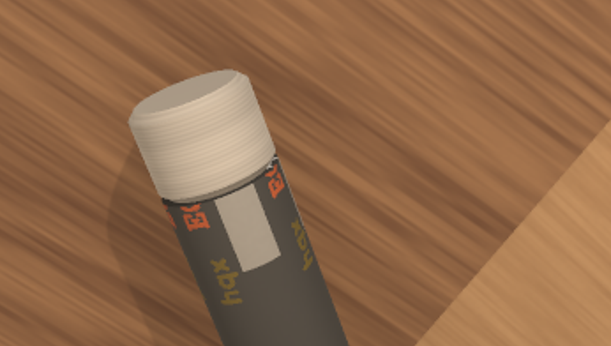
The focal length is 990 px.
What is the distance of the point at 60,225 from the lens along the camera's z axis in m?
0.13

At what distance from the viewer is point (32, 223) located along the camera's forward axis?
0.419 ft

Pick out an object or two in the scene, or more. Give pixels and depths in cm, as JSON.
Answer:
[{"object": "marker", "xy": [285, 338], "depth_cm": 11.6}]

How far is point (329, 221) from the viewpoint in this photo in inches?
4.95

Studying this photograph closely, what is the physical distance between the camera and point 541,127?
12.0 centimetres

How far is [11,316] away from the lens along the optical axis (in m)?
0.13
